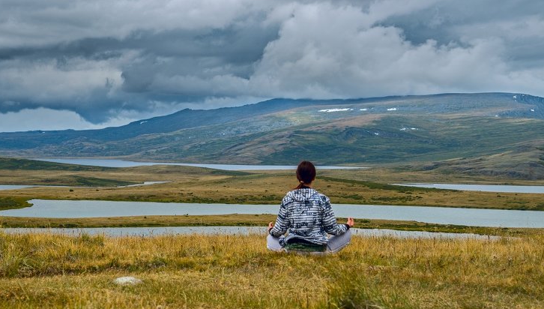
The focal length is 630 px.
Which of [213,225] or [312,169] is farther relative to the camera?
[213,225]

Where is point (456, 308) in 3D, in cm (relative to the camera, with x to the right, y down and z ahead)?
(295, 248, 1048)

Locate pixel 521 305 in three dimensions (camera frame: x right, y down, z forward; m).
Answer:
(4.35, 2.66, 11.56)

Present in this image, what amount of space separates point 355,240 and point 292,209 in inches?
254

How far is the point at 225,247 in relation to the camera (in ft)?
62.4

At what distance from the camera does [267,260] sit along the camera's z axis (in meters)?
16.1

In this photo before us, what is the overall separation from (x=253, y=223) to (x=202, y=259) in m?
53.6

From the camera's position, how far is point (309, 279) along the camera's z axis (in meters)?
13.6

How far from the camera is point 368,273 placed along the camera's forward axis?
14721 mm

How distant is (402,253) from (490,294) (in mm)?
5738

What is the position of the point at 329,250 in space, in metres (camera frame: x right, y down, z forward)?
(1.49, 2.53, 16.85)

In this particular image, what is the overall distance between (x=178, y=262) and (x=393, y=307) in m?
8.11

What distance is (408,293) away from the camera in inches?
473

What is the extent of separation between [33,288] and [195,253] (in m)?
6.63

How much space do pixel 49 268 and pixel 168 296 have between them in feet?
17.3

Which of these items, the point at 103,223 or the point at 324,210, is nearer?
the point at 324,210

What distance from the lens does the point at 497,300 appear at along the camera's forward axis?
12072mm

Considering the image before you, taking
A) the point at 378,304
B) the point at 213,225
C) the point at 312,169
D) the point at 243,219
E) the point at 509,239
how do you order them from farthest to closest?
the point at 243,219 > the point at 213,225 > the point at 509,239 > the point at 312,169 > the point at 378,304

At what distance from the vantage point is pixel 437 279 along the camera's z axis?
14138mm

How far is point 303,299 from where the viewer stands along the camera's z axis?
11271 mm

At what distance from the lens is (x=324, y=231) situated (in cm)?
1676

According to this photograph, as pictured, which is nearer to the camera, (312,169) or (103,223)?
(312,169)

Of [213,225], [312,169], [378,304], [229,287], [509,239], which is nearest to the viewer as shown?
[378,304]
